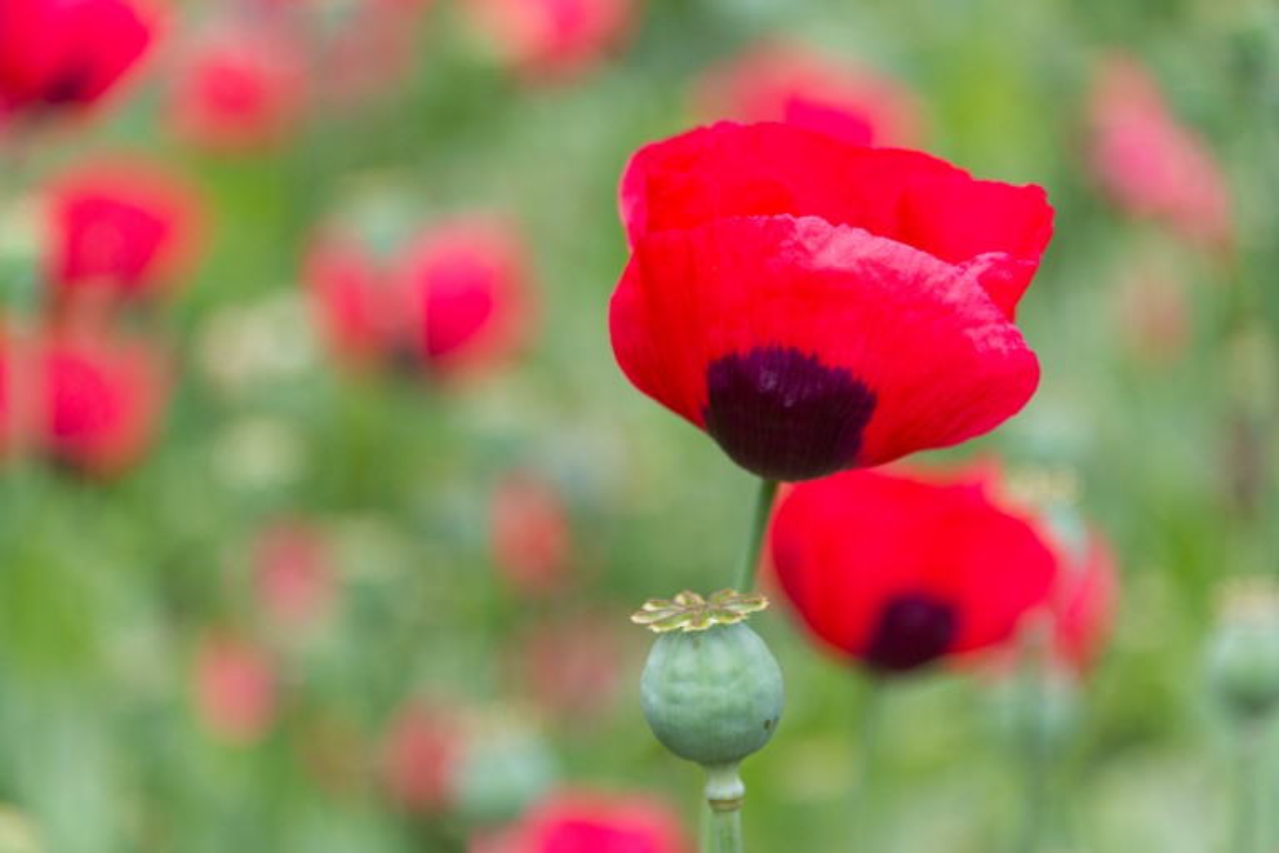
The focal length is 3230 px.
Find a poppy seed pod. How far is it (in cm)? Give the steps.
Location: (710, 680)
Opposite edges: (693, 593), (725, 763)
Apparent size = sqrt((725 - 693)^2 + (763 - 593)^2) = 173 px
True size ≈ 3.7 cm
Distance = focal length * true size / apparent size = 3230 * 3.7 / 173 = 69.1 cm
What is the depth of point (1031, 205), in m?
0.734
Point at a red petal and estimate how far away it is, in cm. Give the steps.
Location: (841, 197)
Opposite edges: (632, 160), (1051, 230)
Apparent size = sqrt((1051 - 632)^2 + (230 - 160)^2) = 425 px
True size ≈ 9.9 cm
Distance = focal length * true size / apparent size = 3230 * 9.9 / 425 = 75.2 cm
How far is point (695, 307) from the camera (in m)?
0.722
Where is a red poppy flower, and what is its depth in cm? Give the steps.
Location: (823, 297)
Opposite edges: (630, 264), (1020, 334)
Apparent size = sqrt((1020 - 630)^2 + (334 - 264)^2) = 396 px
True size ≈ 9.0 cm
Distance = focal length * true size / apparent size = 3230 * 9.0 / 396 = 73.4 cm
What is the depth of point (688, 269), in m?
0.713
